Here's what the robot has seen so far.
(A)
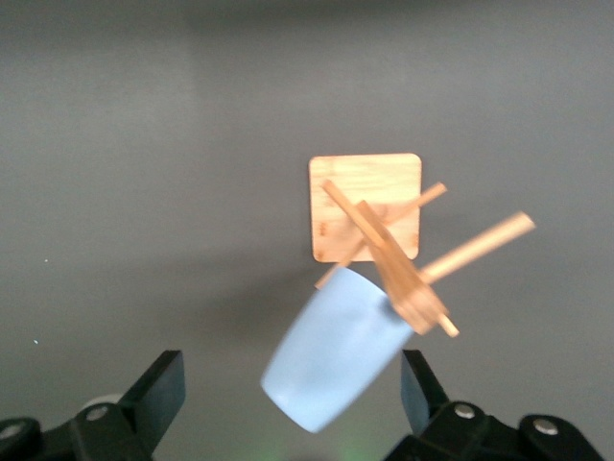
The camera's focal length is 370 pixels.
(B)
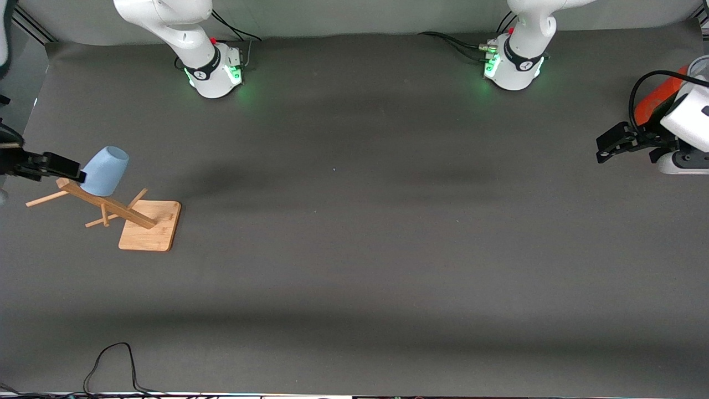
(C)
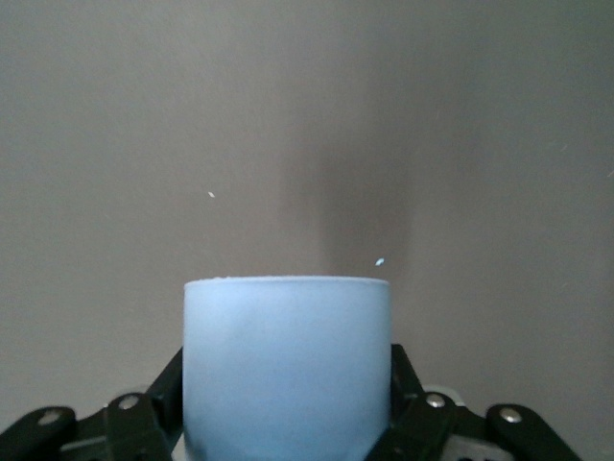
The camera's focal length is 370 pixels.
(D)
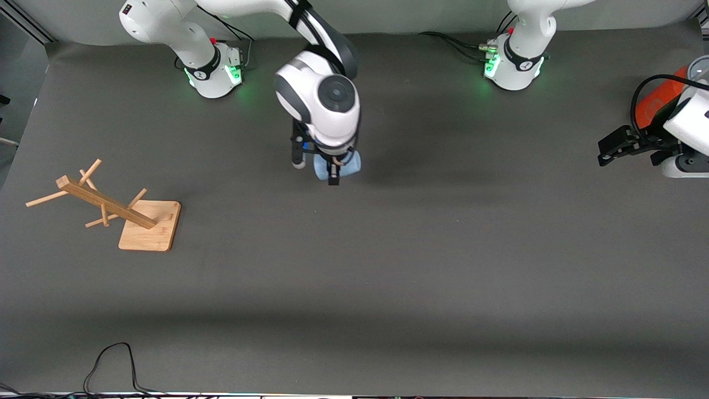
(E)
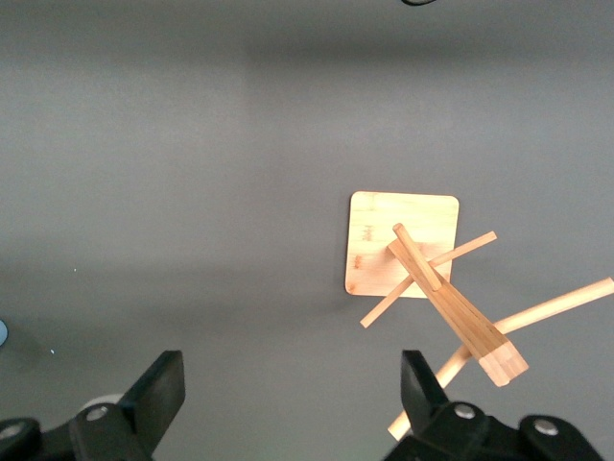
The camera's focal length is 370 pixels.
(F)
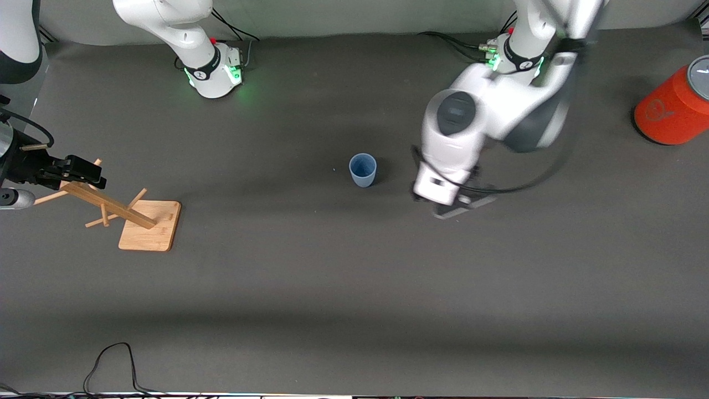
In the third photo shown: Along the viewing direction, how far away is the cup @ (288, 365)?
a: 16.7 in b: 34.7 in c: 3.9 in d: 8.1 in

c

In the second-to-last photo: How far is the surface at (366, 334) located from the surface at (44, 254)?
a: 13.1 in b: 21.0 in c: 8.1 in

b

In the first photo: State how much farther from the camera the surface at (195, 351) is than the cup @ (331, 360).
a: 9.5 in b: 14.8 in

b

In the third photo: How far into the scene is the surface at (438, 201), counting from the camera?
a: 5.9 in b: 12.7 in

b

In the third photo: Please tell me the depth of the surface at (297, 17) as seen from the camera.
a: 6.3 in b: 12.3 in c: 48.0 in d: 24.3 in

b

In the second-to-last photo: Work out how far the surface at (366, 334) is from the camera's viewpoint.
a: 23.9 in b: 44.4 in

a

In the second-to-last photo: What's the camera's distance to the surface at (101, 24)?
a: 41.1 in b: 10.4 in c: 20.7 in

c

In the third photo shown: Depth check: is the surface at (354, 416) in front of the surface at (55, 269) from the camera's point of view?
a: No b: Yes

b

